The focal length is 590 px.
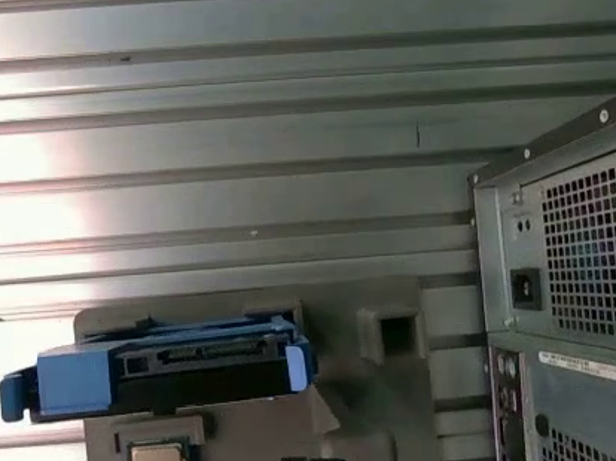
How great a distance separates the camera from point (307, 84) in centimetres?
39.2

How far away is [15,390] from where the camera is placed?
0.665ft

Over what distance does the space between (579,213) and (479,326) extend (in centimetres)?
11.7

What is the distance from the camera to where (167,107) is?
0.38 meters

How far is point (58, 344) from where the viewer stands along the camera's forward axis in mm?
363

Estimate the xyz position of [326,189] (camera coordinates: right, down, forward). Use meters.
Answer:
(0.012, -0.026, 0.386)

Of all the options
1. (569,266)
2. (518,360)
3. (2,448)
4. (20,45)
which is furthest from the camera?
(20,45)

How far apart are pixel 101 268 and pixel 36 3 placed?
18.1 centimetres

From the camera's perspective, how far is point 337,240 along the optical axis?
383 mm

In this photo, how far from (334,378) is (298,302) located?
0.06 m

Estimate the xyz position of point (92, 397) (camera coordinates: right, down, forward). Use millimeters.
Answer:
(-78, 61, 208)

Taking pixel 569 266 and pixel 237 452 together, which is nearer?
pixel 569 266

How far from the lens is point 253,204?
0.38 m

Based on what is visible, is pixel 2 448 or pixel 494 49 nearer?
pixel 2 448

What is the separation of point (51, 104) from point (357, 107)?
200mm

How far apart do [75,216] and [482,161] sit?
26.7 cm

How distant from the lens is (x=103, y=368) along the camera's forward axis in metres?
0.21

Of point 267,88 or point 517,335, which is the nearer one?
point 517,335

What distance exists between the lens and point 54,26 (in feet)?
1.25

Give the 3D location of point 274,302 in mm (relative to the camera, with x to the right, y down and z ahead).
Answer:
(-21, 45, 368)

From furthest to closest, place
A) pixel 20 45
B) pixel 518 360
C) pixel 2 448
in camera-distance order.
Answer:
pixel 20 45 > pixel 2 448 > pixel 518 360

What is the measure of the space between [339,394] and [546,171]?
177 millimetres

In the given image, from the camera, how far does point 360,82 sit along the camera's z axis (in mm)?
394
